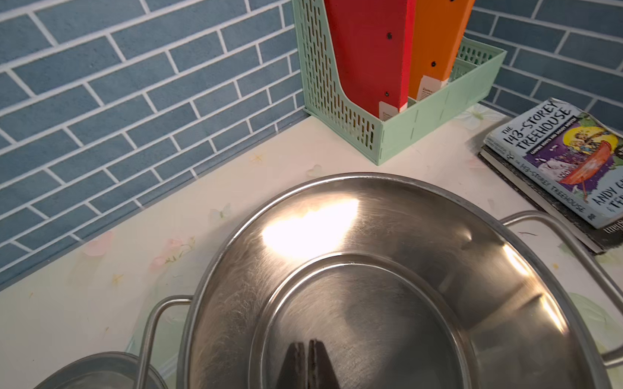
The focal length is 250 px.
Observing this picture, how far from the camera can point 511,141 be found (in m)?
0.43

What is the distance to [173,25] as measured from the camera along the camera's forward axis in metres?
0.39

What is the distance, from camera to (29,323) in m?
0.37

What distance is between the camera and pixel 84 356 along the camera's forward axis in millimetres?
334

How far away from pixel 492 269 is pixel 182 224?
45.7 cm

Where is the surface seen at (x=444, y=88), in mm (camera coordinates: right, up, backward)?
(238, 178, -463)

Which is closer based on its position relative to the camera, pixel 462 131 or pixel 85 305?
pixel 85 305

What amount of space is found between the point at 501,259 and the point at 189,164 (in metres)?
0.54

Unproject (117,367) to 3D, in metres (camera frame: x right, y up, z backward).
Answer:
(-0.257, -0.214, -0.316)

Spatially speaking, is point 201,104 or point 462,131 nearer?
point 201,104

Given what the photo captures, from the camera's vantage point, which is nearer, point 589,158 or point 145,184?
point 589,158

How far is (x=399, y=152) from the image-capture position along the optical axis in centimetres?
50.1

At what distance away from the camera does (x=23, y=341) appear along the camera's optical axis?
1.169 feet

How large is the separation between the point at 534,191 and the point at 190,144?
24.00 inches

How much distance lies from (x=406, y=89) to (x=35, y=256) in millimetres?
711

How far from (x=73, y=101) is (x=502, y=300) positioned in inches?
22.51

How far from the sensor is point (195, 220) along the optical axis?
454 mm

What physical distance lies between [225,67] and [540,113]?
1.830 feet

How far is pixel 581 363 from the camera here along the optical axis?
0.500ft

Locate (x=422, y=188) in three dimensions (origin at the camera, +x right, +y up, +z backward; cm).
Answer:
(9.8, 0.4, -22.5)

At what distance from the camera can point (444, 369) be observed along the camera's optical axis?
275 millimetres

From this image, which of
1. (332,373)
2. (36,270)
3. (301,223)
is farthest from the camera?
(36,270)

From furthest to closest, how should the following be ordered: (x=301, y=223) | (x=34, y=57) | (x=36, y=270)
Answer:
(x=36, y=270) > (x=34, y=57) > (x=301, y=223)
